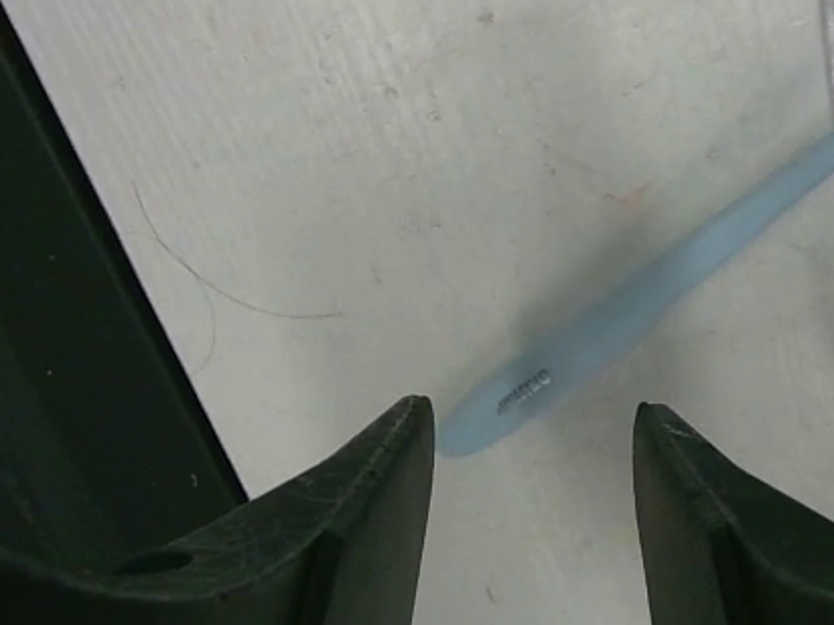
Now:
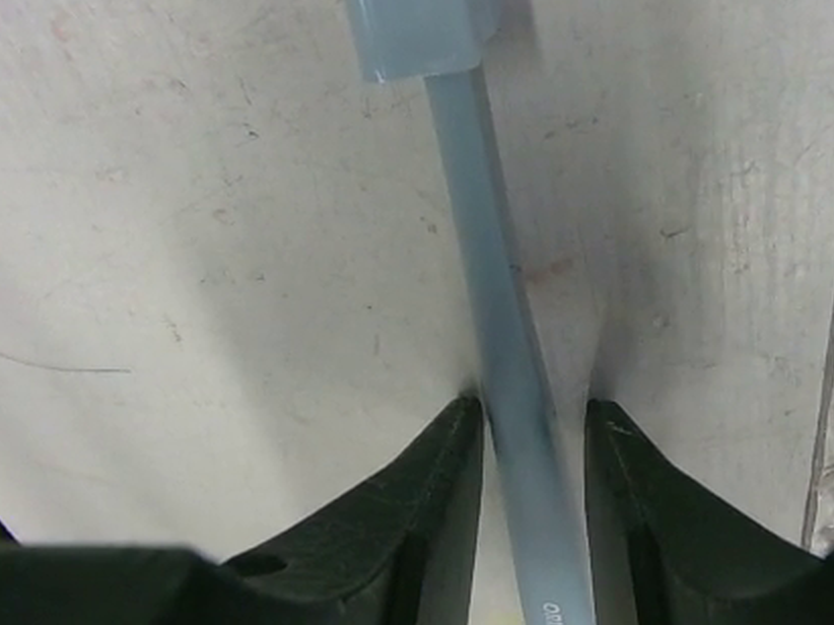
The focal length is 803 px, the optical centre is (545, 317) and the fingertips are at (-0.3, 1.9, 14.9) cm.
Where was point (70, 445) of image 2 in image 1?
[294, 386]
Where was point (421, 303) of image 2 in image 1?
[547, 232]
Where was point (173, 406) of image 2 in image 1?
[370, 342]
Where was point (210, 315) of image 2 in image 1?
[400, 260]
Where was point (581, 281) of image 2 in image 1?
[655, 200]
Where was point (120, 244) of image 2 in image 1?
[346, 209]
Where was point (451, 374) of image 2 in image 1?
[570, 286]
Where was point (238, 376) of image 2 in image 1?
[417, 310]
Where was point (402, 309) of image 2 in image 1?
[534, 238]
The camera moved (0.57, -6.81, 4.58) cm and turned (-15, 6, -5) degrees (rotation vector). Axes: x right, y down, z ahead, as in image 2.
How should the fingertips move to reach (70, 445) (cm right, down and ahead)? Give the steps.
Same point in image 1: (294, 386)
Lens distortion: small
Without the rotation = (294, 386) rotated by (15, -6, 5) degrees = (197, 145)
Parallax in y = 145 - 445 = -300 px
Pixels from centre = 145 - 317 = -172 px
Depth = (focal length * move down - pixels from centre * move ahead) / parallax = (803 * (-6.81) - (-172) * 4.58) / (-300) = (-5468.43 - (-787.76)) / (-300) = -4680.67 / (-300) = 15.6 cm
Right of the camera: about -9.4 cm
Down from the camera: about 2.5 cm
From the fingertips = (right, down, depth) - fingertips = (-9.4, 2.5, 15.6) - (-0.3, 1.9, 14.9) = (-9.1, 0.6, 0.7) cm
Would closing now pinch that exact spot? no
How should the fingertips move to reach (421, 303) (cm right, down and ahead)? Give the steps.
Same point in image 1: (547, 232)
Lens distortion: small
Without the rotation = (547, 232) rotated by (15, -6, 5) degrees = (477, 4)
Parallax in y = 4 - 303 = -299 px
Pixels from centre = 4 - 317 = -313 px
Depth = (focal length * move down - pixels from centre * move ahead) / parallax = (803 * (-6.81) - (-313) * 4.58) / (-299) = (-5468.43 - (-1433.54)) / (-299) = -4034.89 / (-299) = 13.5 cm
Right of the camera = (x - centre x) * depth / focal length = (421 - 545) * 13.5 / 803 = -2.1 cm
Down from the camera = (y - centre y) * depth / focal length = (303 - 317) * 13.5 / 803 = -0.2 cm
From the fingertips = (right, down, depth) - fingertips = (-2.1, -0.2, 13.5) - (-0.3, 1.9, 14.9) = (-1.8, -2.1, -1.4) cm
Would closing now pinch that exact spot? no
